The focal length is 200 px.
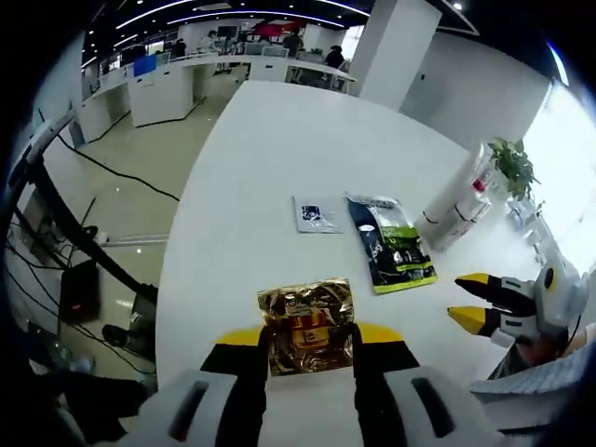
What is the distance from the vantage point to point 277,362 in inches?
4.06

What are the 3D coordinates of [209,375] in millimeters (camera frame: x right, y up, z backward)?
(-38, -56, -57)

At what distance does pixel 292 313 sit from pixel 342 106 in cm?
73.4

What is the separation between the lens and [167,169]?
1237 millimetres

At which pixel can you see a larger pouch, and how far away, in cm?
(390, 244), 25.4 cm

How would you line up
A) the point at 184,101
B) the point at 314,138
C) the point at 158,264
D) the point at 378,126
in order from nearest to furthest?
the point at 314,138 → the point at 378,126 → the point at 158,264 → the point at 184,101

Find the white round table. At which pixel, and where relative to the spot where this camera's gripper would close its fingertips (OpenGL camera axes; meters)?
[270, 150], offset (-0.061, 0.202, -0.200)

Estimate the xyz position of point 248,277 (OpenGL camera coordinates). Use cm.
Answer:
(-5.9, -4.3, -18.9)

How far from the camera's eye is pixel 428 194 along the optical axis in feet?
1.238

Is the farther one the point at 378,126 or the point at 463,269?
the point at 378,126

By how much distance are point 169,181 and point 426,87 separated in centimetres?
374.1

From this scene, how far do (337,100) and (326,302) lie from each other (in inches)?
32.17

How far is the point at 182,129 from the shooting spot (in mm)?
1591

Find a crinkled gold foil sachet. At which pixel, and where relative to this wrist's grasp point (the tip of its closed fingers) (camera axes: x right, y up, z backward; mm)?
[305, 323], offset (2, -1, 16)

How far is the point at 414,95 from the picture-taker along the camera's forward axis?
7.771ft

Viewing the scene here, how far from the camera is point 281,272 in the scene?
20.2 centimetres

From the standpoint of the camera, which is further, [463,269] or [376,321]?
[463,269]

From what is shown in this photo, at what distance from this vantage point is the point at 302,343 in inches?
4.16

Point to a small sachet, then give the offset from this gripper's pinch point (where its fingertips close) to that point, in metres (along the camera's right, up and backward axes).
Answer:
(314, 213), offset (0.013, 0.079, -0.134)

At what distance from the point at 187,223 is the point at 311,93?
72.9cm

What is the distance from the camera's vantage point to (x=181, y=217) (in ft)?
0.683
